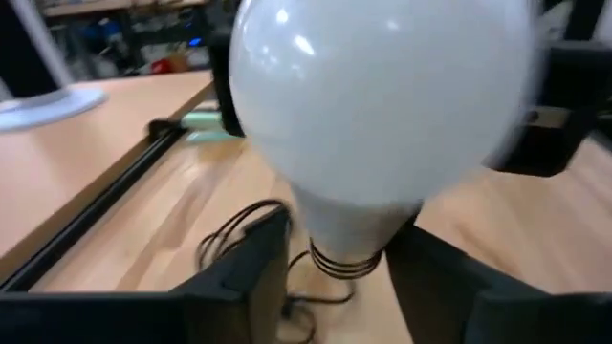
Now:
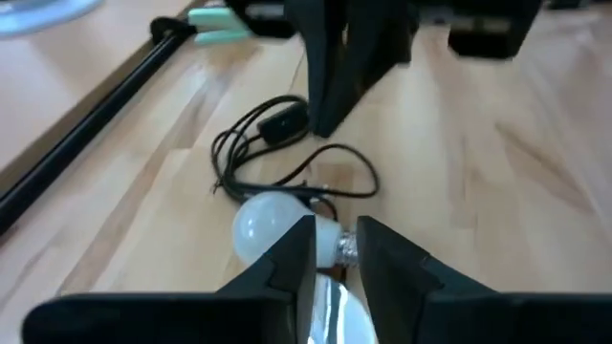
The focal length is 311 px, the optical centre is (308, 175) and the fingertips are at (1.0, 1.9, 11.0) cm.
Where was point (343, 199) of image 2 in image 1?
[320, 306]
